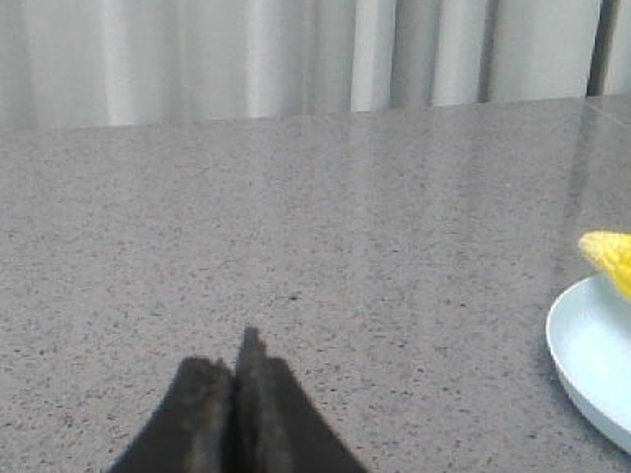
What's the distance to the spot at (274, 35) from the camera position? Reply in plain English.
74.7 centimetres from the camera.
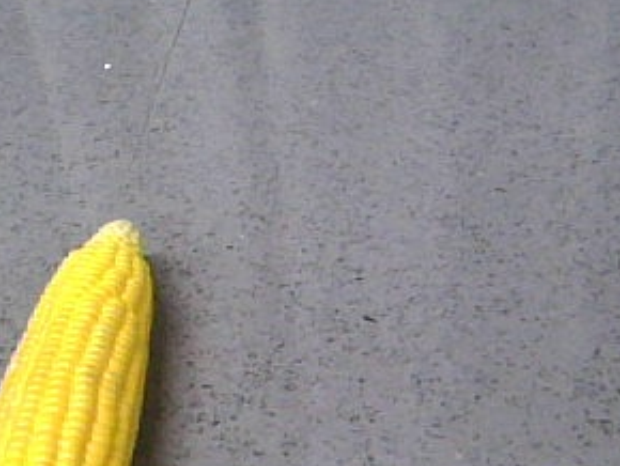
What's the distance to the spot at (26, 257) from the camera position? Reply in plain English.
48.2 centimetres from the camera.
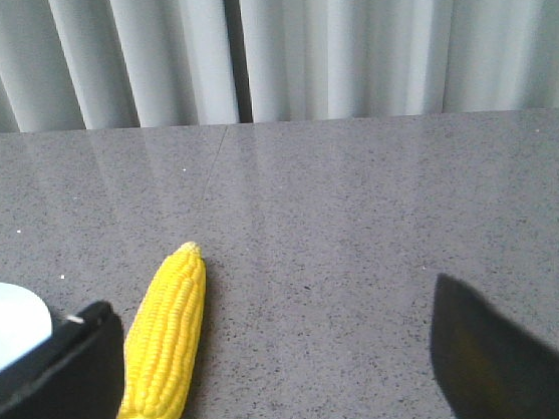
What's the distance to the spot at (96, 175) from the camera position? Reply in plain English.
63.4 centimetres from the camera.
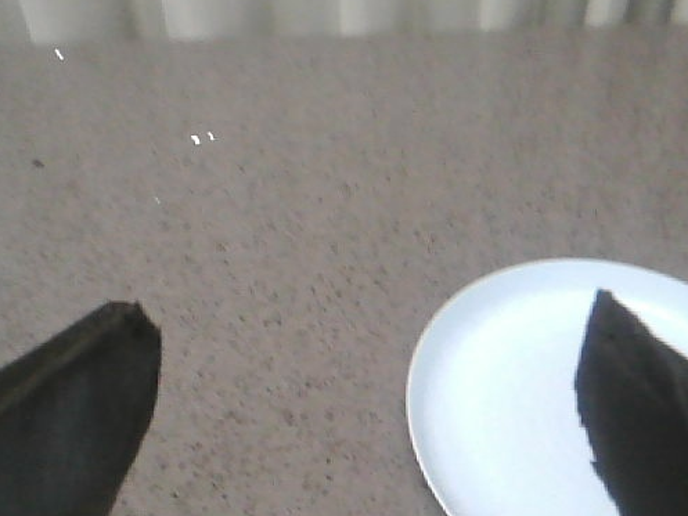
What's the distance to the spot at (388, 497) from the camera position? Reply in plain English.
30.9 centimetres from the camera.
